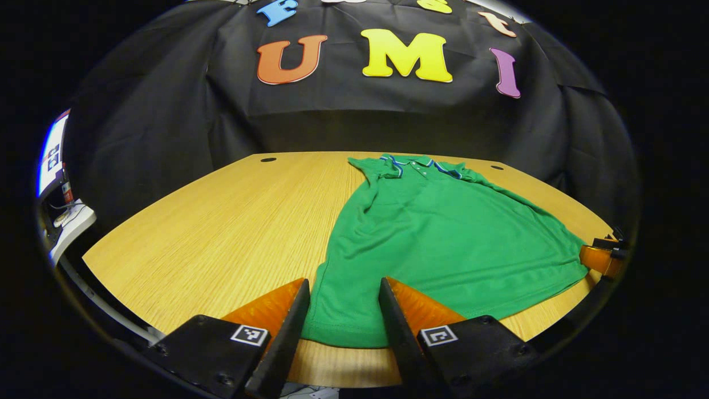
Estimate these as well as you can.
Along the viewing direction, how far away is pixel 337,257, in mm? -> 185 mm
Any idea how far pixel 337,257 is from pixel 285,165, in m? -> 0.394 m
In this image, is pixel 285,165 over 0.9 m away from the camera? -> no
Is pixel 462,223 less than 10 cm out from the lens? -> no
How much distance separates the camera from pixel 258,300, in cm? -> 9.2 cm
